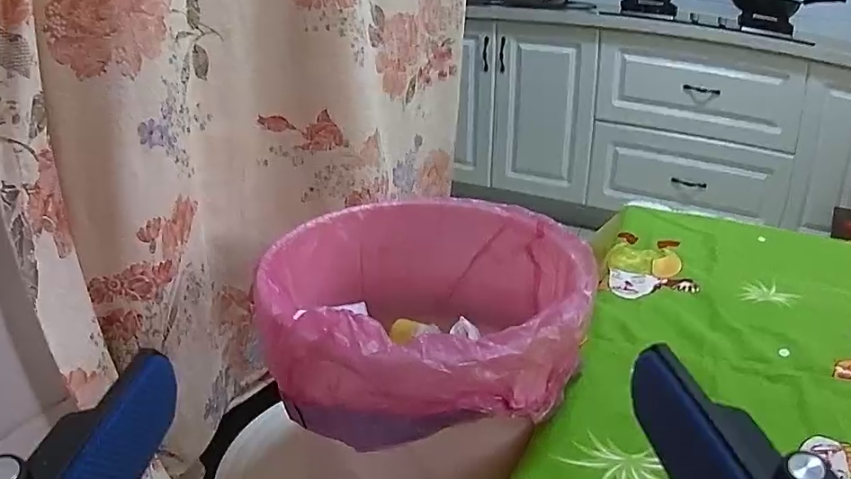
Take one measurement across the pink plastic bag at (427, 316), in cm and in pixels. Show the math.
True size ≈ 21.4 cm
Edge pixels: (263, 346), (594, 287)
Apparent size = √((594 − 263)² + (346 − 287)²) = 336 px
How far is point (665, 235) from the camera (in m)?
0.59
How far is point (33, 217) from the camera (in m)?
0.29
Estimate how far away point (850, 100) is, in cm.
136.2
